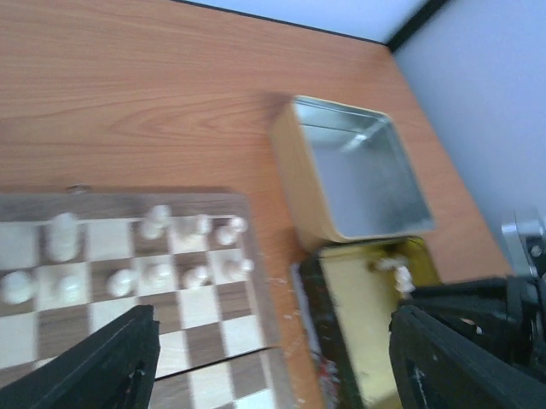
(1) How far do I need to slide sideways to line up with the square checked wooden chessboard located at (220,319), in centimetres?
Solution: 4.3 centimetres left
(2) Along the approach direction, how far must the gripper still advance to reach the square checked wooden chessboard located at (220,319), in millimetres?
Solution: 132 millimetres
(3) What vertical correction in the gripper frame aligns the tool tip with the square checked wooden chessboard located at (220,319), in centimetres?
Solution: 12.4 centimetres down
